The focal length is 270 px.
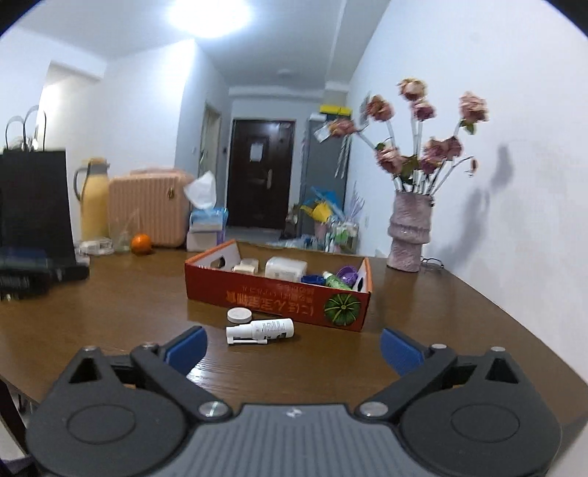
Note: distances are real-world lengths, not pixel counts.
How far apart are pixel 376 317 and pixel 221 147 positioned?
181.05 inches

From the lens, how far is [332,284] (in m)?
0.56

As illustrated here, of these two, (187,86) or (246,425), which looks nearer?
(246,425)

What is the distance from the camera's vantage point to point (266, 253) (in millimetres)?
669

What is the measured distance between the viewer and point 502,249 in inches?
22.29

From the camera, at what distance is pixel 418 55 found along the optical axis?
1005 millimetres

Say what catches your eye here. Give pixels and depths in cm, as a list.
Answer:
- box (279,299): 44.2 cm
- table (110,312): 39.9 cm
- cap (239,315): 43.1 cm
- white bottle (261,331): 37.4 cm

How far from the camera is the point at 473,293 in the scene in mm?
631

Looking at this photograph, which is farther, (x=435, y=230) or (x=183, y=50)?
(x=183, y=50)

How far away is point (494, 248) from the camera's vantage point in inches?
23.56

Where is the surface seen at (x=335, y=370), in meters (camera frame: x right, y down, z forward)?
(0.052, 0.136, 0.332)

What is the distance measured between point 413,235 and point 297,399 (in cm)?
62.2

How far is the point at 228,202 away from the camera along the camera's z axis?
4973 millimetres

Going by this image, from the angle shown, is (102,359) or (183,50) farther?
(183,50)

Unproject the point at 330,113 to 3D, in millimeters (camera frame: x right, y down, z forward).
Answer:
(452, -1927, 3062)

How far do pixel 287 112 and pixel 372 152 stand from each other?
320.2cm

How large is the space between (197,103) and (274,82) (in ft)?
5.32

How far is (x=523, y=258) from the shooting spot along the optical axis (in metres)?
0.48
